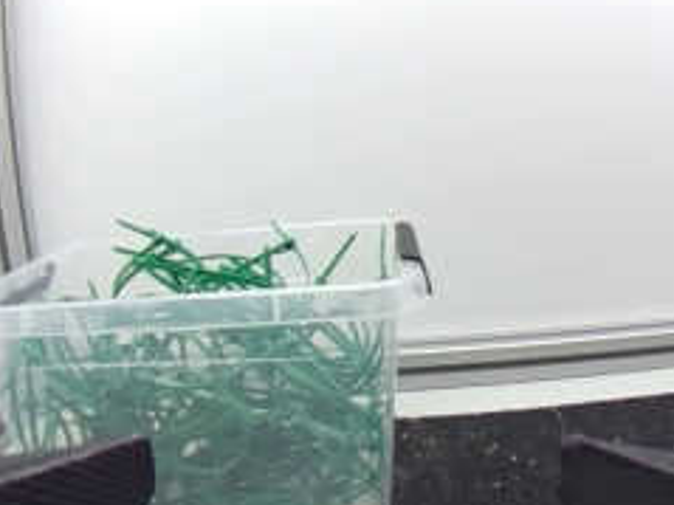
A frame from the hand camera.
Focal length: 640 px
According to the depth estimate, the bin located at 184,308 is 0.307 m from the camera.
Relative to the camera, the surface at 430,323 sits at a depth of 0.625 m.
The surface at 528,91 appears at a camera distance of 0.569 m.
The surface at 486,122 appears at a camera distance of 0.578 m.
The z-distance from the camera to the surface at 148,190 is 0.609 m.
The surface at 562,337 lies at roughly 0.592 m from the camera.
